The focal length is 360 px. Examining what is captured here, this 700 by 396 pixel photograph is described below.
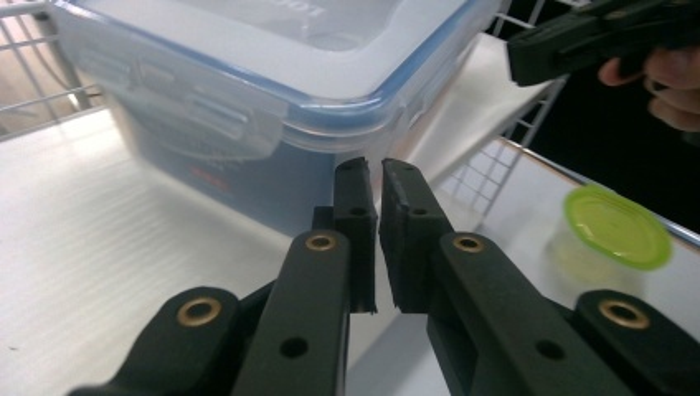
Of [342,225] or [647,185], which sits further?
[647,185]

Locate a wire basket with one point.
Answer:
(486,177)

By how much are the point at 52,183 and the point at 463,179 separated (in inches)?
19.13

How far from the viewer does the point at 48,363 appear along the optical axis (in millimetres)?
274

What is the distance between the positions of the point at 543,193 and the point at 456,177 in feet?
0.402

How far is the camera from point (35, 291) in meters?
0.311

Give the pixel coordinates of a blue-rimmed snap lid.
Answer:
[248,99]

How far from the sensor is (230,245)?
36.0cm

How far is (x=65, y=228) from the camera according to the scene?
355 millimetres

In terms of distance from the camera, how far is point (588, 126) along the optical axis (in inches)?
29.40

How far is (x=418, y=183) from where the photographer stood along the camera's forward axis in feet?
0.332

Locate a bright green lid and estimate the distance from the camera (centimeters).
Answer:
(618, 226), 36.9 centimeters

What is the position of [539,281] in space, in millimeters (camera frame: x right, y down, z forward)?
(204, 90, 385)

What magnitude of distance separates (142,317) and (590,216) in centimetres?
44.2

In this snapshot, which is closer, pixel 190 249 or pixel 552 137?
pixel 190 249

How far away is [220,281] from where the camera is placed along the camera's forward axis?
0.329 meters

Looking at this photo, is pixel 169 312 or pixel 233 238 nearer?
pixel 169 312

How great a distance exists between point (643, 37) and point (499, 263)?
19.4 cm

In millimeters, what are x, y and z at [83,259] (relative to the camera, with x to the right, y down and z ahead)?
(-252, 58, 335)

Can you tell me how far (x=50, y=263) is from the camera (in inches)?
12.96
